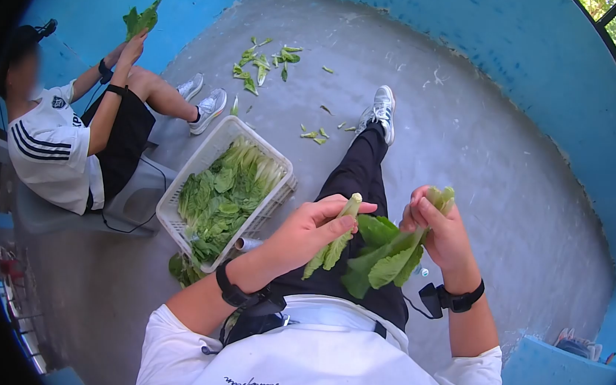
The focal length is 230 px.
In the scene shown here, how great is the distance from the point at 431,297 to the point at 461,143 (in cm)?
114.6

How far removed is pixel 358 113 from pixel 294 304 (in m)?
0.998

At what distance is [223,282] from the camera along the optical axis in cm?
28.5

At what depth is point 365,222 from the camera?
0.422 metres

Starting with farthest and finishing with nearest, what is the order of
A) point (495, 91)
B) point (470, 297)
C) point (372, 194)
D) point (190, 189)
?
point (495, 91) > point (190, 189) > point (372, 194) > point (470, 297)

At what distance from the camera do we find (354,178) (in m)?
0.683

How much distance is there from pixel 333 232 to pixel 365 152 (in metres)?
0.627

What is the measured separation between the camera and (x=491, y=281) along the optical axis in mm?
954

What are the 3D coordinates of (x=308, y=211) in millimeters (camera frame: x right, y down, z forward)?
(0, 23, 283)

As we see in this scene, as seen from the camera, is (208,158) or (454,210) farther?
(208,158)

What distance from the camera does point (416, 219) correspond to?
0.949 feet

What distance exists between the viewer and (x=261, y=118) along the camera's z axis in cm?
115.4

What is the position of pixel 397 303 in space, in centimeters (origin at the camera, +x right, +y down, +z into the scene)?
(21.0, 27.3, 47.9)

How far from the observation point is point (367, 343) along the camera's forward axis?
1.061ft

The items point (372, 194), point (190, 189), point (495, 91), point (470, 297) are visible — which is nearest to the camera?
point (470, 297)

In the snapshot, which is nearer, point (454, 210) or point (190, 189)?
point (454, 210)

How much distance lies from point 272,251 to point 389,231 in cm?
21.0

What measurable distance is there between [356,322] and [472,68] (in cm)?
177.6

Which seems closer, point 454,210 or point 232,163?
point 454,210

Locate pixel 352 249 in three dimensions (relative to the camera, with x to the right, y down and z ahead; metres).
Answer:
(0.118, 0.154, 0.593)

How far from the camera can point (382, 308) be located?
45.7cm

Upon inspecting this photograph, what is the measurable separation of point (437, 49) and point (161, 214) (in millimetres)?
1901

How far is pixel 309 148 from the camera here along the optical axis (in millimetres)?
1112
